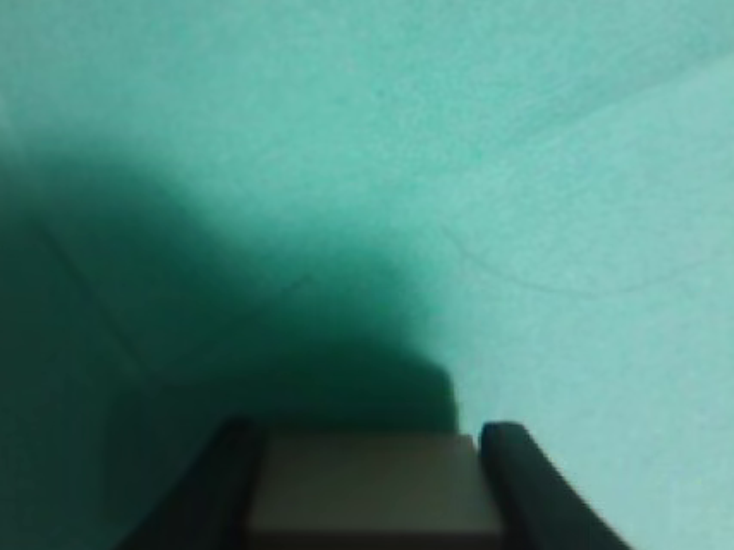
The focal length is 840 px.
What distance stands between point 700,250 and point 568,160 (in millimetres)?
28

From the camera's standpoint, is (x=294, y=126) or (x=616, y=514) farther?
(x=616, y=514)

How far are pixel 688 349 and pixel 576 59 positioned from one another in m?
0.05

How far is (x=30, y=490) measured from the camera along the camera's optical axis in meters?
0.12

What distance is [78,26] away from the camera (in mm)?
111

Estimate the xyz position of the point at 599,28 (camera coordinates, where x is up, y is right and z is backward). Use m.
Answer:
(0.037, 0.035, -0.126)

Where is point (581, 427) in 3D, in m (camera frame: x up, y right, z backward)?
(-0.025, 0.035, -0.138)

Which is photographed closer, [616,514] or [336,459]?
[336,459]

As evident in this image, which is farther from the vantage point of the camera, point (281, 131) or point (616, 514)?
point (616, 514)

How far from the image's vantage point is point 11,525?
12.3 cm

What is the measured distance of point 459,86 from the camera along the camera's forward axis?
12.3 centimetres

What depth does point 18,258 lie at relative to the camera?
0.12 m

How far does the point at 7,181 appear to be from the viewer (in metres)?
0.11

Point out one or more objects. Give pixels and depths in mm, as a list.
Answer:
- held cube (368, 530): 94 mm

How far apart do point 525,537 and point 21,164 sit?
79 mm

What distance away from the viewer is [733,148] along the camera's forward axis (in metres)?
0.13

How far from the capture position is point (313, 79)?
118mm

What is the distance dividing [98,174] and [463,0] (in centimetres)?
5.7
